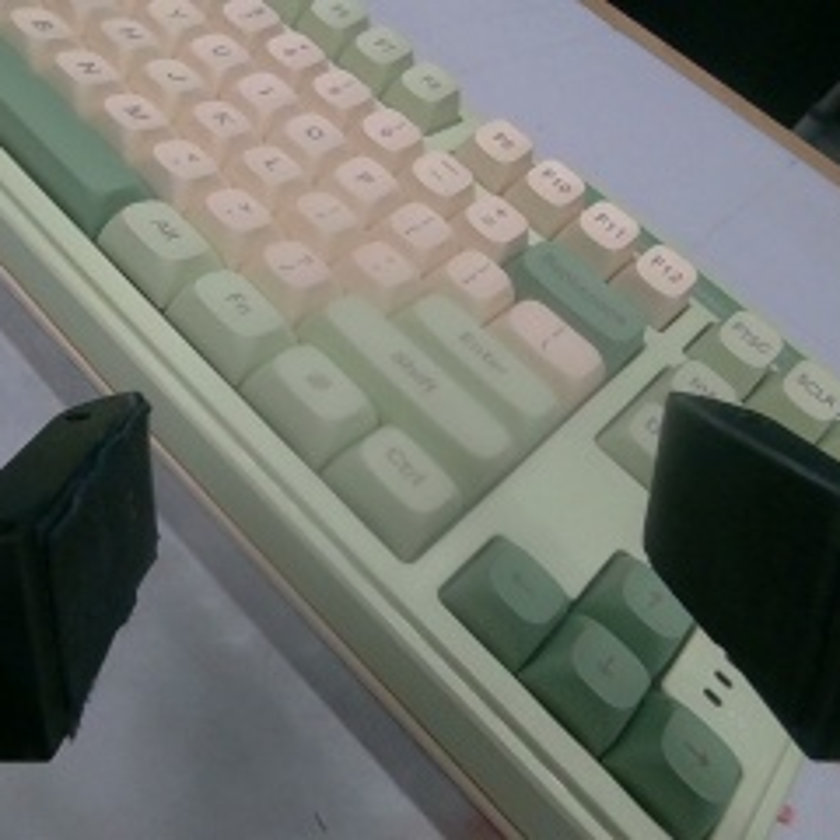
Scanning the image like a line of English text, which would you come to first, the green spacebar or the Ctrl key at (390, 481)?
A) the Ctrl key
B) the green spacebar
=> B
If this photo were flipped horizontally, which side of the green spacebar would the Ctrl key at (390, 481) appear on, left or right?
A) right
B) left
=> B
